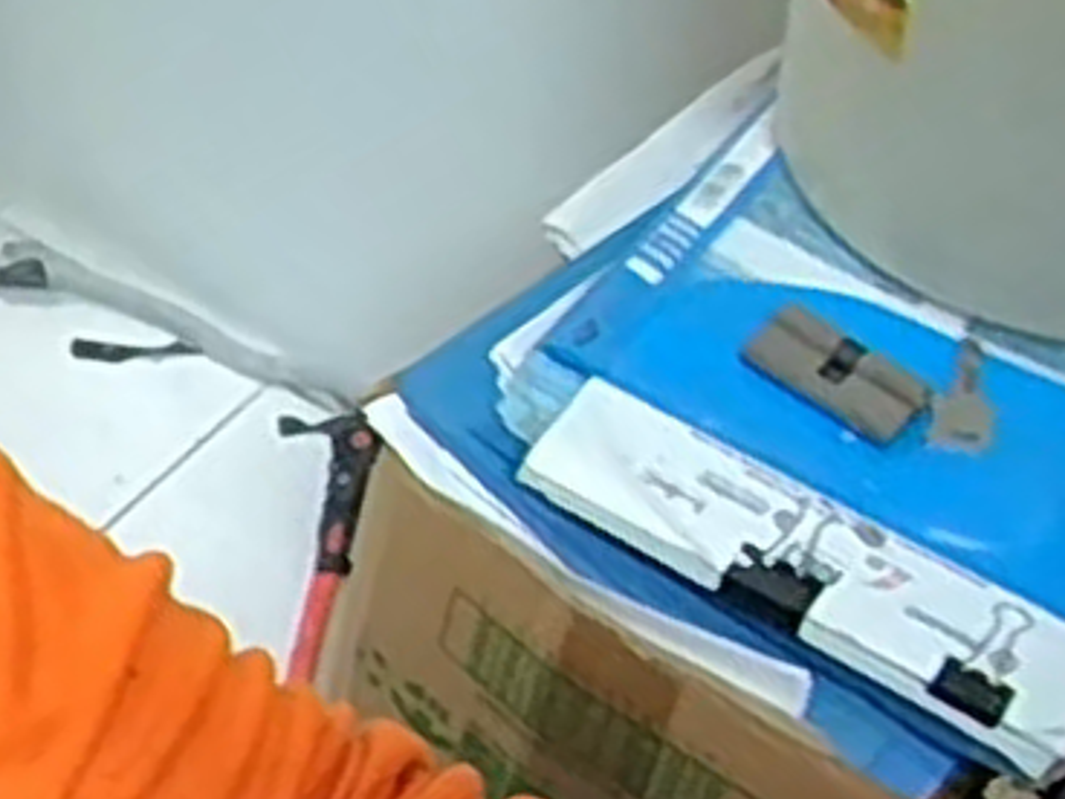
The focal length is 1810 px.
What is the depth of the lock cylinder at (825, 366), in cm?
69.6
